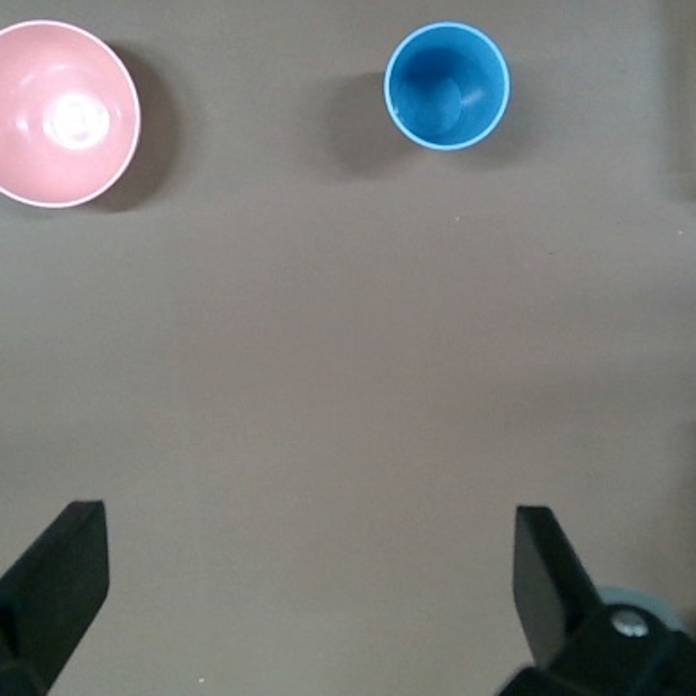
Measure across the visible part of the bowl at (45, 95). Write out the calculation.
Physical size ≈ 13.8 cm
Edge pixels: (47, 20), (47, 207)
Size in pixels = 207 − 20 = 187 px
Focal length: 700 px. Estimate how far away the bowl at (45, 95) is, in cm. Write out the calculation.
Depth = focal length × physical size ÷ size in pixels = 700 × 13.8 ÷ 187 = 51.7 cm
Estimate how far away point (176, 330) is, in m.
0.59
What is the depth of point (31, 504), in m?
0.60
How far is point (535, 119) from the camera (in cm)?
57.1
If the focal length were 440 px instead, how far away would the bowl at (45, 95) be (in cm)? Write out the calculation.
Depth = focal length × physical size ÷ size in pixels = 440 × 13.8 ÷ 187 = 32.5 cm
